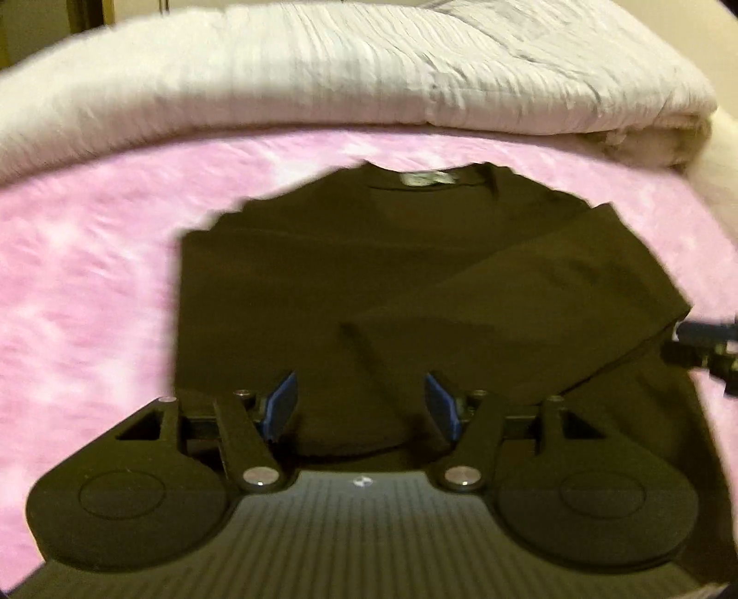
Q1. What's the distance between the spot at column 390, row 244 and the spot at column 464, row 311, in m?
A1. 0.084 metres

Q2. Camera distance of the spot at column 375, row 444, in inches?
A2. 7.4 inches

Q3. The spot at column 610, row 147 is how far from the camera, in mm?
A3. 524 millimetres

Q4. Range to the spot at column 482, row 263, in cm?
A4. 28.9 centimetres

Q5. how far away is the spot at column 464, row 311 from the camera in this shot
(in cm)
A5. 25.7 centimetres

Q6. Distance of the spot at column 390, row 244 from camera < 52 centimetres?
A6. Yes

